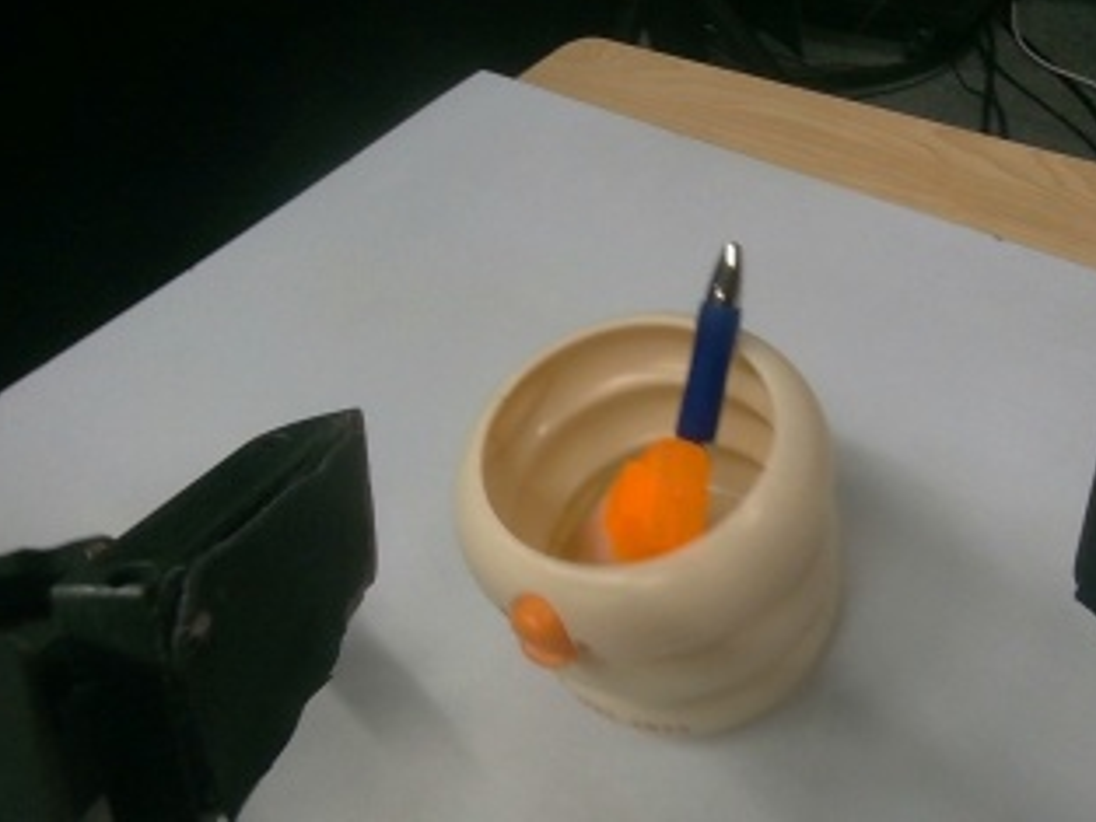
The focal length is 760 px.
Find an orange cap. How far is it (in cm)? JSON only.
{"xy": [660, 487], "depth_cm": 17.6}
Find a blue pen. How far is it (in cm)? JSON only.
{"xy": [716, 327], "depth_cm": 19.7}
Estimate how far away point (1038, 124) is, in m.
1.38
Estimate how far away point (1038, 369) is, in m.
0.30
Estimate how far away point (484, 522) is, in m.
0.19
